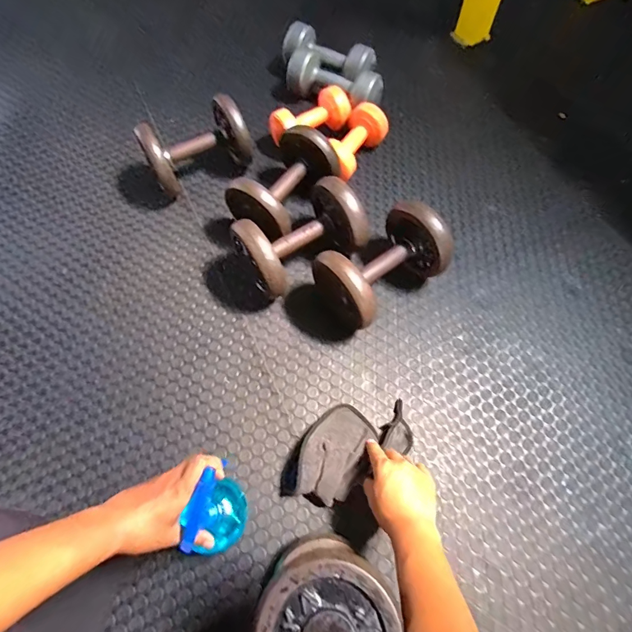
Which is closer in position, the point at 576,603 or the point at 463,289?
the point at 576,603

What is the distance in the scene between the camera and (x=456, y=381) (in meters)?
0.684

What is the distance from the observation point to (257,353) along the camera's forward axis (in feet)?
2.298

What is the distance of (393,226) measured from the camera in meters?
0.719

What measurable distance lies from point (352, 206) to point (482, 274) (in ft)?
0.937

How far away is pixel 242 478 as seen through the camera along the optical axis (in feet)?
2.041

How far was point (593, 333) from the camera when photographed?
2.354 feet

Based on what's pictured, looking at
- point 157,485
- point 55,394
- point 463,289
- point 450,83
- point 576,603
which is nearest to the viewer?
point 157,485

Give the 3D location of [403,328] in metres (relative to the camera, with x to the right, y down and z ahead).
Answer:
(0.156, 0.022, 0.722)

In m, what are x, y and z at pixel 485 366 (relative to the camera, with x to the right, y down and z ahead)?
(0.291, 0.086, 0.694)

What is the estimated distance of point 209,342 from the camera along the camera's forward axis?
71.2 cm

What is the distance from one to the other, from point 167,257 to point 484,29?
92.8cm

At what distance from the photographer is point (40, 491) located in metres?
0.609

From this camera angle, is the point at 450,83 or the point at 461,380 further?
the point at 450,83

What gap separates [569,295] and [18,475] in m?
0.967

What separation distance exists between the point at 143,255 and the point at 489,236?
2.217ft

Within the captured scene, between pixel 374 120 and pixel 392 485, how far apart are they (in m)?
0.698

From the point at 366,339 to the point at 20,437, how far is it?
578 mm

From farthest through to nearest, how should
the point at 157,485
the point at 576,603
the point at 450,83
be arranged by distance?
1. the point at 450,83
2. the point at 576,603
3. the point at 157,485

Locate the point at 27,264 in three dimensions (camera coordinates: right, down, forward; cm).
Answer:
(-55.1, -9.9, 77.3)

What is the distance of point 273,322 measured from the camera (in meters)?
0.724

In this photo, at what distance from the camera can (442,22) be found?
0.997 meters

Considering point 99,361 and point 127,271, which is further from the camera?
point 127,271
